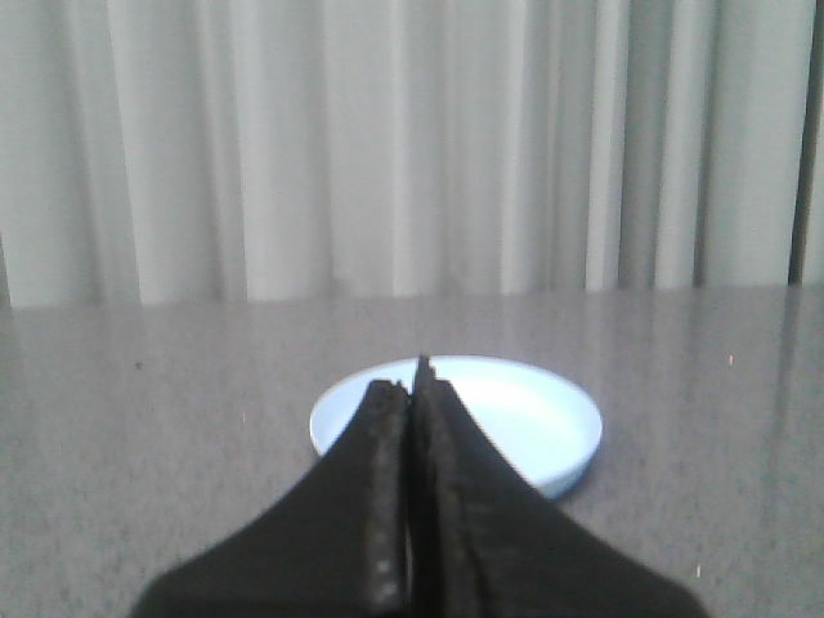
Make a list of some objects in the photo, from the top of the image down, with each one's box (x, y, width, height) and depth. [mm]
- white curtain: [0, 0, 824, 306]; 723 mm
- light blue bowl: [309, 355, 294, 143]; 419 mm

